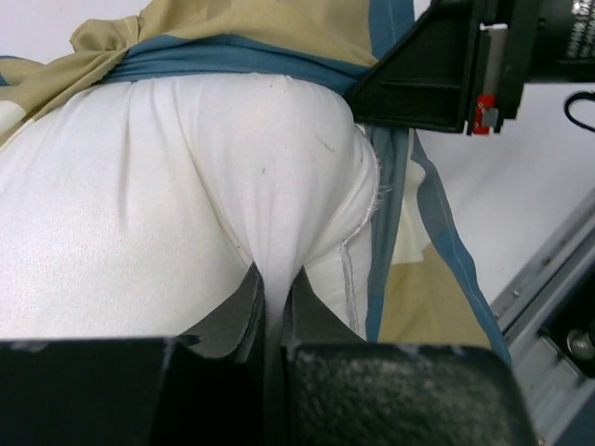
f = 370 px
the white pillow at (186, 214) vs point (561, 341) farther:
Point (561, 341)
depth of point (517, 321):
37.4 centimeters
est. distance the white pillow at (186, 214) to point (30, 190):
7.8 centimeters
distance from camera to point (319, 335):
7.7 centimeters
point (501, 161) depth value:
40.6 centimeters
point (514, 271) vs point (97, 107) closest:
Point (97, 107)
